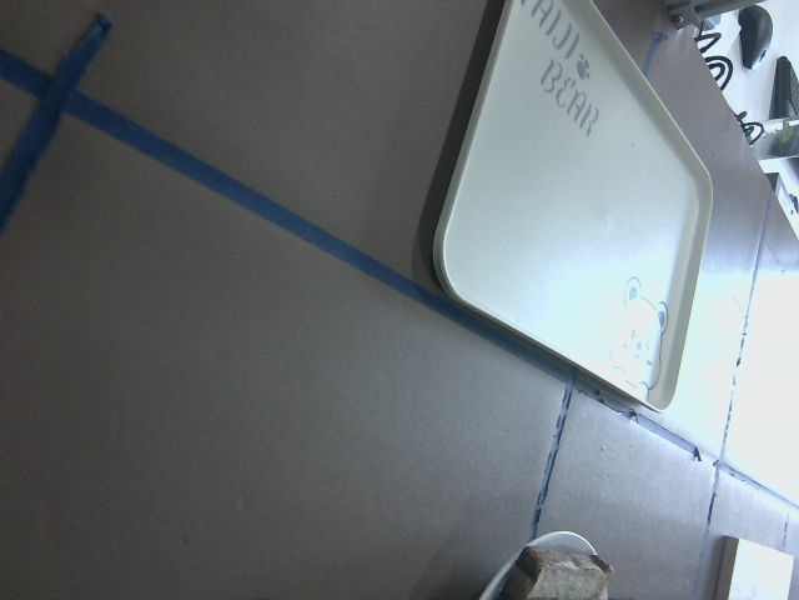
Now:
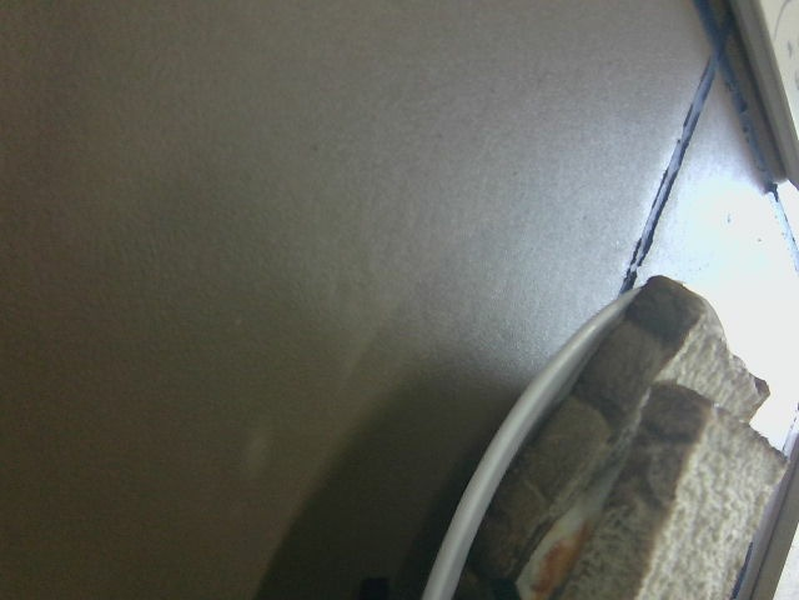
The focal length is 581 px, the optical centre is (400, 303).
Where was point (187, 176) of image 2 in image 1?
[373, 579]
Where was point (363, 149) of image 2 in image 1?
[423, 539]
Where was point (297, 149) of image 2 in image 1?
[402, 552]
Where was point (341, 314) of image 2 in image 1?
out of view
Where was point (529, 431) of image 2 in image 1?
out of view
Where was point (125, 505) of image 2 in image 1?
out of view
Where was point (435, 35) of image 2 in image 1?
[444, 486]
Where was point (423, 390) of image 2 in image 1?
out of view
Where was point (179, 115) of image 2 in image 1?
[370, 562]
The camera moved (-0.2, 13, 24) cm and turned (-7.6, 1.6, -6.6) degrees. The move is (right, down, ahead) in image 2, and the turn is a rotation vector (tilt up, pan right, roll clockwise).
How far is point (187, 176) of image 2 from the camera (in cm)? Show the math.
In image 1: (373, 579)
Lens distortion: small
Without the rotation = (373, 579) rotated by (7.6, -1.6, 6.6) degrees = (333, 485)
Parallax in y = 485 - 176 = 309 px
Pixels from centre = 485 - 303 = 182 px
Depth = (focal length × move down - pixels from centre × move ahead) / parallax = (581 × 13 - 182 × 24) / 309 = (7553 - 4368) / 309 = 3185 / 309 = 10.3 cm
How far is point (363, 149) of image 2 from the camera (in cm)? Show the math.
In image 1: (423, 539)
Lens distortion: small
Without the rotation = (423, 539) rotated by (7.6, -1.6, 6.6) degrees = (384, 454)
Parallax in y = 454 - 149 = 305 px
Pixels from centre = 454 - 303 = 151 px
Depth = (focal length × move down - pixels from centre × move ahead) / parallax = (581 × 13 - 151 × 24) / 305 = (7553 - 3624) / 305 = 3929 / 305 = 12.9 cm
